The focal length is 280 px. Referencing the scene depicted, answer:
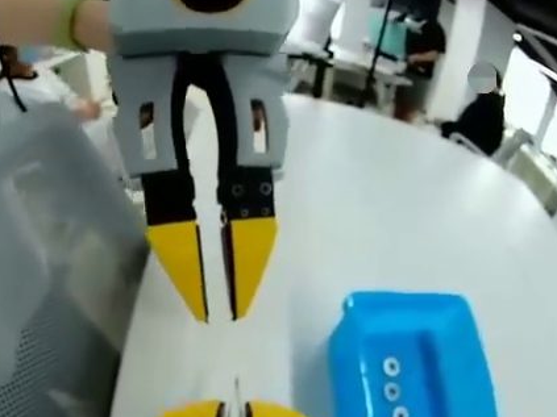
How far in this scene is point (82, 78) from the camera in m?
2.373

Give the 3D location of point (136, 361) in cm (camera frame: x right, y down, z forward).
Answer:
(-9.8, 10.5, 15.4)

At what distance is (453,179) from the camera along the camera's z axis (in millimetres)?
511

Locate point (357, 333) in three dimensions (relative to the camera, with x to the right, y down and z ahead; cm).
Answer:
(5.0, 7.2, 15.1)

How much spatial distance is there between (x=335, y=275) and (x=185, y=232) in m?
0.177

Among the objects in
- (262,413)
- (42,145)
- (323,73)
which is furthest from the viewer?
(323,73)

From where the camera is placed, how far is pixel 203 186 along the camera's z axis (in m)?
0.319

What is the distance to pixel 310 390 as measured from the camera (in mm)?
165

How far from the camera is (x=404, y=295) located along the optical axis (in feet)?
0.594

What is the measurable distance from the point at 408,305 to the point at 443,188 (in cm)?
36.4

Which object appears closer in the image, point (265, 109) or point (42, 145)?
point (265, 109)

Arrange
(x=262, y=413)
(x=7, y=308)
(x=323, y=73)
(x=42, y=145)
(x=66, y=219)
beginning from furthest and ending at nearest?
(x=323, y=73) > (x=66, y=219) > (x=42, y=145) > (x=7, y=308) > (x=262, y=413)

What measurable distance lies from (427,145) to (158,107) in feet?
2.243

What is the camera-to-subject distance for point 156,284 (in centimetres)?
20.6

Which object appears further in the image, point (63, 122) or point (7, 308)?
point (63, 122)

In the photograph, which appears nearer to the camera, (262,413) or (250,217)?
(262,413)

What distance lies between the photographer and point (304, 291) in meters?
0.231

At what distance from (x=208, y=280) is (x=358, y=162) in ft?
1.059

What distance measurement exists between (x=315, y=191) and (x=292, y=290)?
0.154 meters

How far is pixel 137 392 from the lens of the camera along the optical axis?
137mm

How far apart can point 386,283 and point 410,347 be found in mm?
71

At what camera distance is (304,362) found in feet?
0.595

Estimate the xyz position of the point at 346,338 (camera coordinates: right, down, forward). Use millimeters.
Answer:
(48, 82, 165)
